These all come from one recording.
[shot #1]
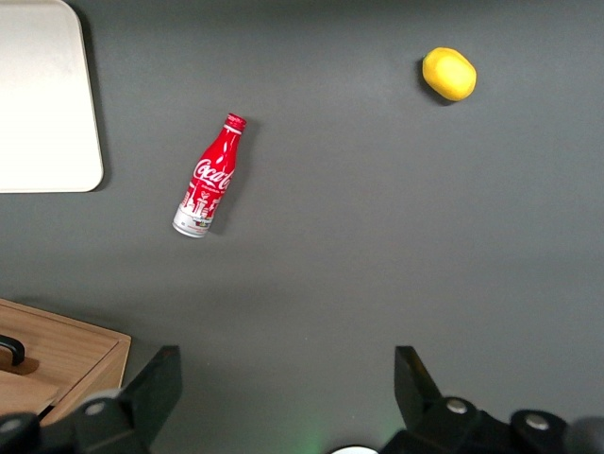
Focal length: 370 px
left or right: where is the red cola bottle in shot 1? left
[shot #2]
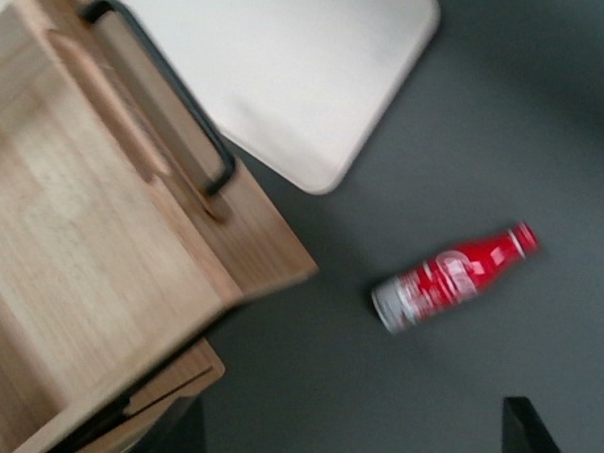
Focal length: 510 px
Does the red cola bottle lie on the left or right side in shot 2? right
